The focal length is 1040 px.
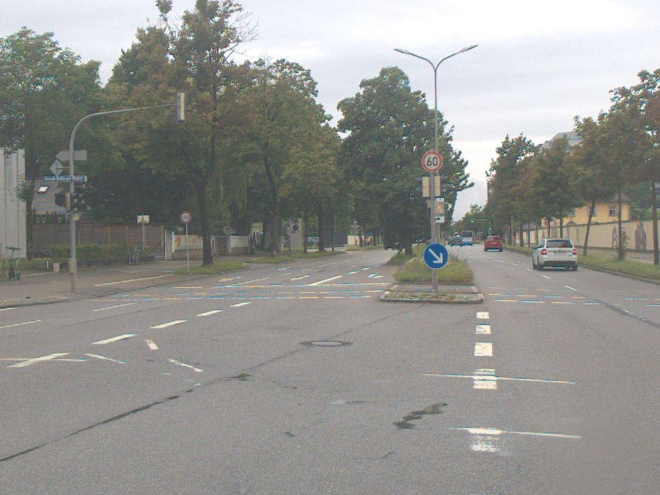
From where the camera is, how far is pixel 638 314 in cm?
2125

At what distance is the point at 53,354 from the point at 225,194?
62.8 metres

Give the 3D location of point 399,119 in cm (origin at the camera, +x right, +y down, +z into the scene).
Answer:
(407, -717, 6135)

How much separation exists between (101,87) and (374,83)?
52.8 feet

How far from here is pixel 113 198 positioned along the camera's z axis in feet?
226

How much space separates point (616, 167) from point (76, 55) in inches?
1024

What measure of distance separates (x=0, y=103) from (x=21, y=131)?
2142 mm

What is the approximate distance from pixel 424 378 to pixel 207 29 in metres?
41.1

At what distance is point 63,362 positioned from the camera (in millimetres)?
13420

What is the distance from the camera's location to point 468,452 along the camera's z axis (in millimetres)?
7524

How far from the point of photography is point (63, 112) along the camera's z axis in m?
50.4

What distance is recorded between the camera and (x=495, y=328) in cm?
1773

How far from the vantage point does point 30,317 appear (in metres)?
22.9

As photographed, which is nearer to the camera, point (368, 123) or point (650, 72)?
point (650, 72)

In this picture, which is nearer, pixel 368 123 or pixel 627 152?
pixel 627 152

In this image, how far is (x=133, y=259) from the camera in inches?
2349

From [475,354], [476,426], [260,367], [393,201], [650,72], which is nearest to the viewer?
[476,426]

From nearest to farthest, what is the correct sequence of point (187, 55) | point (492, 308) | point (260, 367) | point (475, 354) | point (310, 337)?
point (260, 367), point (475, 354), point (310, 337), point (492, 308), point (187, 55)

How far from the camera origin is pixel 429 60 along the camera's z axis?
51377 millimetres

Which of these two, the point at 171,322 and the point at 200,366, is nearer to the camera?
the point at 200,366

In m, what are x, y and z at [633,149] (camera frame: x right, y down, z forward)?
(11.80, -3.66, 41.39)

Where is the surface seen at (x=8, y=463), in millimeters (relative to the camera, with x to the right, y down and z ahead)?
(-2197, 1416, 6974)

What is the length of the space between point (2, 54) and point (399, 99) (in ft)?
76.7
